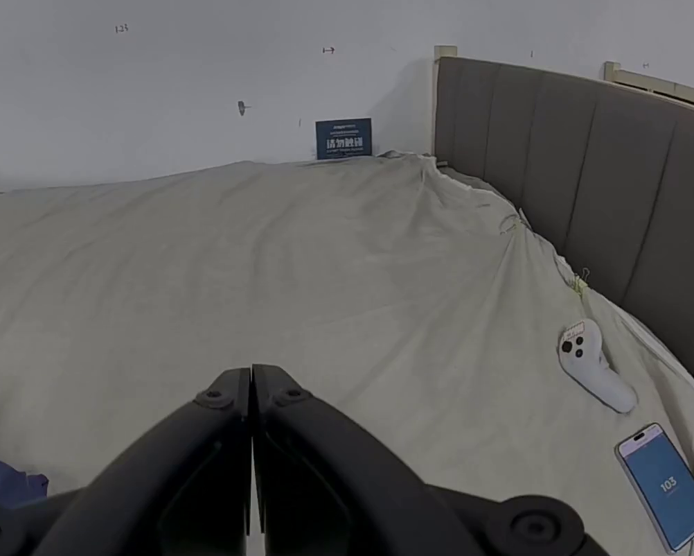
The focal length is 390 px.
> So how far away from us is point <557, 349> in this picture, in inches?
18.7
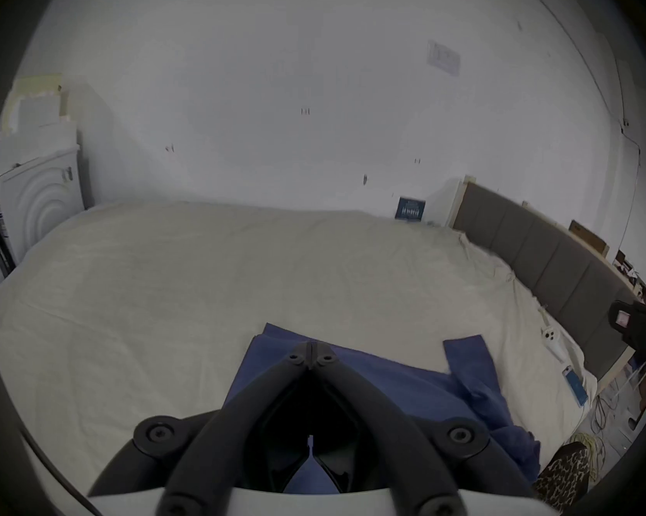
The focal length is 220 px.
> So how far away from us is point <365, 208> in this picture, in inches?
43.7
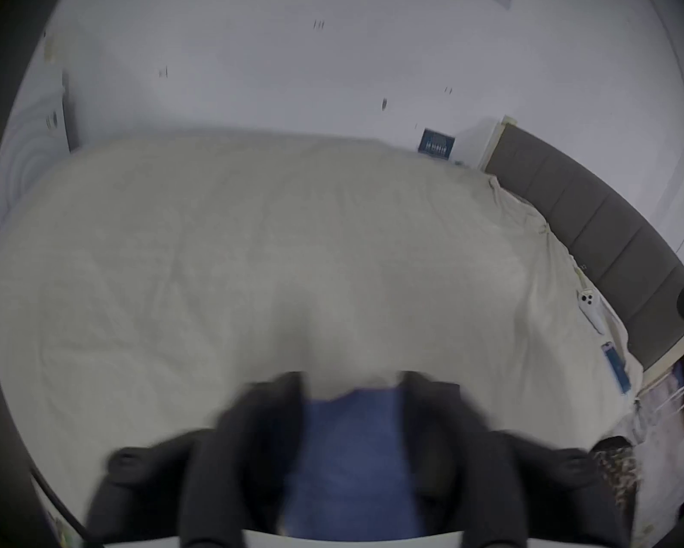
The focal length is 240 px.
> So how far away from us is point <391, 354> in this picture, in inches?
11.6
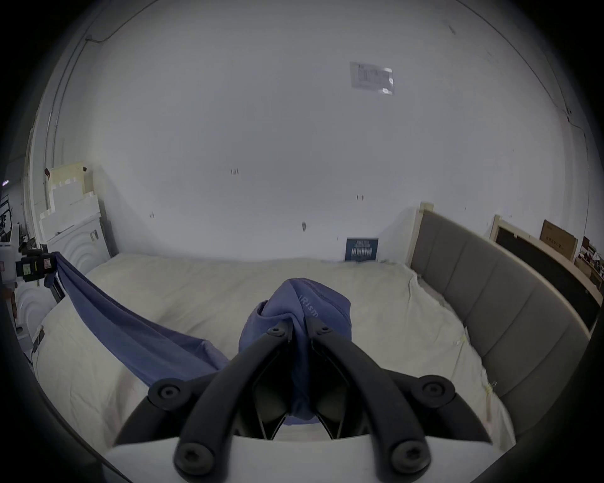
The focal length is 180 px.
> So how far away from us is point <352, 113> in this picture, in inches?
26.1
